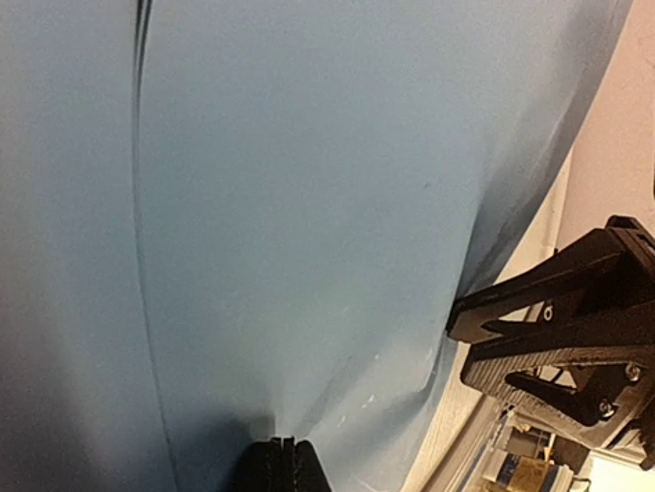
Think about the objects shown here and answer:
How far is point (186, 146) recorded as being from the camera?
62 mm

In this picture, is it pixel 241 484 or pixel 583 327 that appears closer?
pixel 241 484

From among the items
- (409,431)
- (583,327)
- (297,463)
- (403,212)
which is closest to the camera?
(297,463)

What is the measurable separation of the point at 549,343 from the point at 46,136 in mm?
154

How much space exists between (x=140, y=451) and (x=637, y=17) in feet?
2.437

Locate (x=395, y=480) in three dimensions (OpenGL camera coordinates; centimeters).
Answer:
(3.3, -10.7, -19.8)

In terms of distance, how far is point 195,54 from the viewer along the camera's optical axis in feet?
0.190

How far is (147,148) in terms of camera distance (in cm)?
5.7

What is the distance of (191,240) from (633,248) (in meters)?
0.177

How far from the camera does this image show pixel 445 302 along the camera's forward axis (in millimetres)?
165

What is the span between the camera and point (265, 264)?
81 mm

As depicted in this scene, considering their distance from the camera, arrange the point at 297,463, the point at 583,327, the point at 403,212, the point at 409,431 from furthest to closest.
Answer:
the point at 409,431, the point at 583,327, the point at 403,212, the point at 297,463

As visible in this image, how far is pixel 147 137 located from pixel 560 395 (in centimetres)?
17.2

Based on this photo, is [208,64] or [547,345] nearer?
[208,64]

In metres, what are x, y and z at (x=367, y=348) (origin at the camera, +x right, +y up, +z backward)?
(0.011, -0.028, -0.125)

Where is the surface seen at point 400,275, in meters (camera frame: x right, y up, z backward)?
(0.020, -0.008, -0.128)

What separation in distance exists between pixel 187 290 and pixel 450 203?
0.095m

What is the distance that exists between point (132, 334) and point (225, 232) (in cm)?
2.1

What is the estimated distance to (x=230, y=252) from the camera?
0.074 m

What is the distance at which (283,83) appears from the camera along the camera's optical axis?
0.072 meters

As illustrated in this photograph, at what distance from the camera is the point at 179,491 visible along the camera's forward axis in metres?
0.079

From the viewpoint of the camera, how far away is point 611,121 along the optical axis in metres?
0.590

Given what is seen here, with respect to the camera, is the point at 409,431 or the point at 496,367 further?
the point at 409,431
